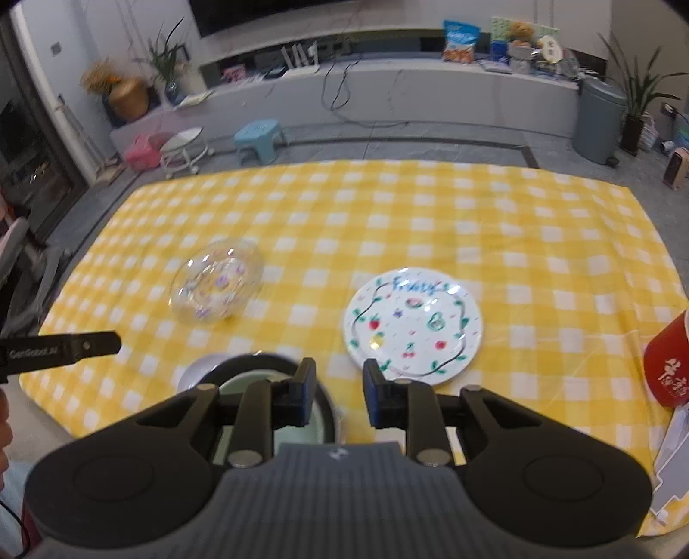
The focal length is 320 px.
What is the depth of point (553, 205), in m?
0.422
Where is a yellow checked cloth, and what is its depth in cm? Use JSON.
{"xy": [570, 274], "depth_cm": 34.3}
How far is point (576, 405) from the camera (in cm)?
25.0
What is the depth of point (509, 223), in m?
0.413
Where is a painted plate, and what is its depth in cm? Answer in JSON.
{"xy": [412, 319], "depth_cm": 34.3}
